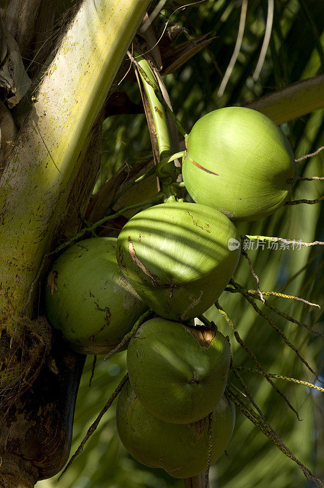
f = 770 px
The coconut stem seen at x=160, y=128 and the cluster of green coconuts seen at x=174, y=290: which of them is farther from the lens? the coconut stem
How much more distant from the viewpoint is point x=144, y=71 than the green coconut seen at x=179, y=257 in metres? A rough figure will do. 0.3m
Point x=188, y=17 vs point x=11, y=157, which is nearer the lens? point x=11, y=157
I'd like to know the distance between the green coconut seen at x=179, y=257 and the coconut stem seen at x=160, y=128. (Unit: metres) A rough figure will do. 0.4m
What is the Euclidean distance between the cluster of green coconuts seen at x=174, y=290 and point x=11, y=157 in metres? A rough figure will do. 0.4m
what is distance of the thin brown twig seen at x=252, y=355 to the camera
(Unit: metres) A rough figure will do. 1.4m
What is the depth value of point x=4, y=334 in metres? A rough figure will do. 1.3m
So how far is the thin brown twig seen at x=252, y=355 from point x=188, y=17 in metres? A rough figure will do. 1.0m
